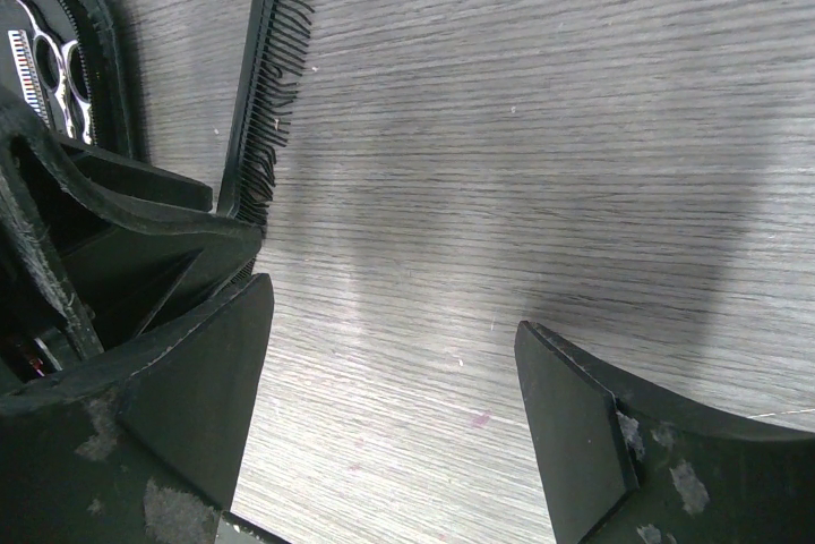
1. How much lateral travel brings the tool tip in line with the scissors in cm?
15.3 to the left
2. How far in front of the tool tip does the scissors sit along the tool axis, ignoring sideways offset in cm? Number only.
12.8
